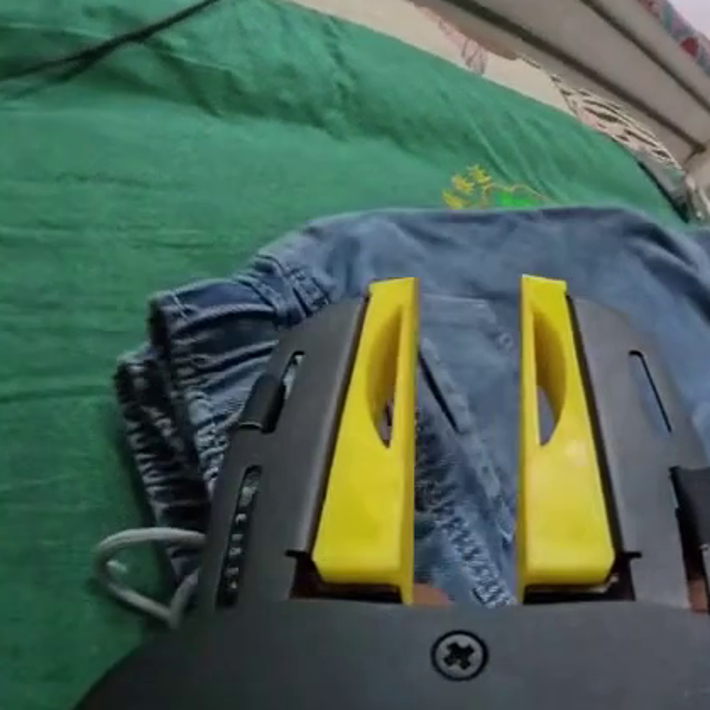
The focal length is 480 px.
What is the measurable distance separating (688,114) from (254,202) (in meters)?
2.405

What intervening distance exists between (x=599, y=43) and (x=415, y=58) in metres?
1.306

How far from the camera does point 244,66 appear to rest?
370 millimetres

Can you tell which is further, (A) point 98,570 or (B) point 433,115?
(B) point 433,115

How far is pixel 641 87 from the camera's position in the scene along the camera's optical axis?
1.505 metres

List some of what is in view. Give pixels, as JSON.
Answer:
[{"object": "black cable", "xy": [97, 49]}, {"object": "blue jeans", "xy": [540, 247]}]

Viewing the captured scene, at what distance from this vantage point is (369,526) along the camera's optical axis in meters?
0.074

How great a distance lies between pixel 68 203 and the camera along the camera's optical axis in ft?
0.823

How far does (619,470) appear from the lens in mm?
70

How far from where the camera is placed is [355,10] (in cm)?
54.3

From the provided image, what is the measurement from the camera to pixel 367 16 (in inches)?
21.71

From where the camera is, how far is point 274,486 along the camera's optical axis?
81mm

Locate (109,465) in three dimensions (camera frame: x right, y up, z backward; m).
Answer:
(-0.113, -0.051, -0.206)

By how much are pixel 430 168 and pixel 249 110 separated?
0.599 ft

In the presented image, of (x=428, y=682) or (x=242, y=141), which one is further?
(x=242, y=141)

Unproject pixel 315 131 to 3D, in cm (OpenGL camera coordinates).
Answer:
(-4.2, 19.4, -39.4)

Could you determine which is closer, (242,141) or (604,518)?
(604,518)

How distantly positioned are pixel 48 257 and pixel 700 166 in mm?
2898
